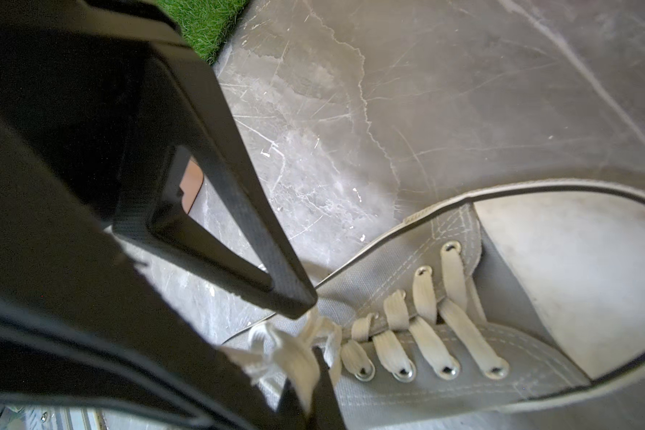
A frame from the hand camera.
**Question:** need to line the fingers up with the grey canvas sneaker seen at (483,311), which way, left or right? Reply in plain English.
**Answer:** The side of the gripper that the grey canvas sneaker seen at (483,311) is on is the right.

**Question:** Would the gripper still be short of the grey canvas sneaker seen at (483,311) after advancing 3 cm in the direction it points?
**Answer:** Nope

